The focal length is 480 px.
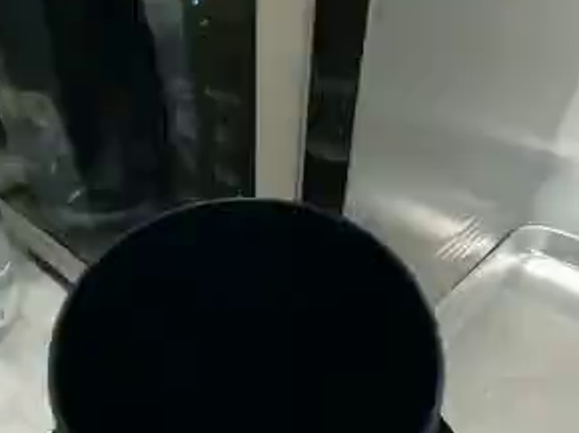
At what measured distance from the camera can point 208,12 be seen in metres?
0.18

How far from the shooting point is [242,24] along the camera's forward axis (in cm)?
17.3

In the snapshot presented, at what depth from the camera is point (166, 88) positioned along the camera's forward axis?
215 millimetres

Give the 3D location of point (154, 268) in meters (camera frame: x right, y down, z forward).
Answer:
(-0.037, 0.014, 0.125)

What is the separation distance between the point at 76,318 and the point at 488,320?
0.35 metres

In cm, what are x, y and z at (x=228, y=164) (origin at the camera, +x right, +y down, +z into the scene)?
(-2.6, -2.1, 20.0)

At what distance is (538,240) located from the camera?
1.547ft

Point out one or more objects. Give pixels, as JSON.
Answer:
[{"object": "microwave", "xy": [88, 58]}]

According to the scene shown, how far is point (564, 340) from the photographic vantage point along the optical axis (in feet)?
1.21

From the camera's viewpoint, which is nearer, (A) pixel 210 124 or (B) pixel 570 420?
(A) pixel 210 124

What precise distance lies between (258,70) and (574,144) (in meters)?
0.42

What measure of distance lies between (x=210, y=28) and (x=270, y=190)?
62mm

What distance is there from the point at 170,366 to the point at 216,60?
0.376 feet

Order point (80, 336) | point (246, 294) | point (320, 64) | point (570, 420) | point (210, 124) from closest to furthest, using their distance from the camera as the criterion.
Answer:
point (80, 336) → point (246, 294) → point (320, 64) → point (210, 124) → point (570, 420)

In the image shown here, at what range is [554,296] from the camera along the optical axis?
16.42 inches

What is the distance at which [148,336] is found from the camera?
0.430ft

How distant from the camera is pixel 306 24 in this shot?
16.0 cm
